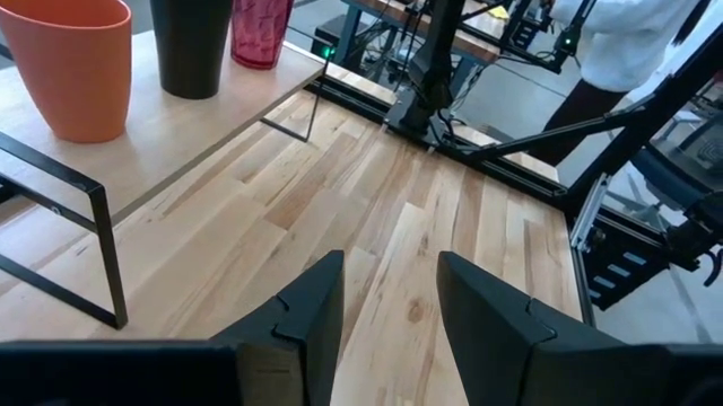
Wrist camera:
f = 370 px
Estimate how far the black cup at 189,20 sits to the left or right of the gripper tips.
left: 16.8 centimetres

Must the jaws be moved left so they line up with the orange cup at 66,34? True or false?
true

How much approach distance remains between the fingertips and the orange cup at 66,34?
15.8 centimetres

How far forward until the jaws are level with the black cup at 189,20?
26.5 centimetres

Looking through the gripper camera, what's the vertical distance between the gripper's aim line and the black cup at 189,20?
up: 10.1 centimetres

